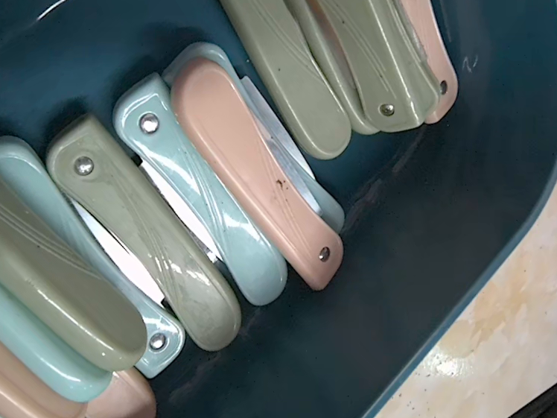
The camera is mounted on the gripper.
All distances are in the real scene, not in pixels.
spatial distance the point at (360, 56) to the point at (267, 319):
0.10 metres.
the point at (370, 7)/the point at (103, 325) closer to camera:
The point at (103, 325).
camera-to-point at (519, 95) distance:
0.19 metres.
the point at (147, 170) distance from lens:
0.16 metres.
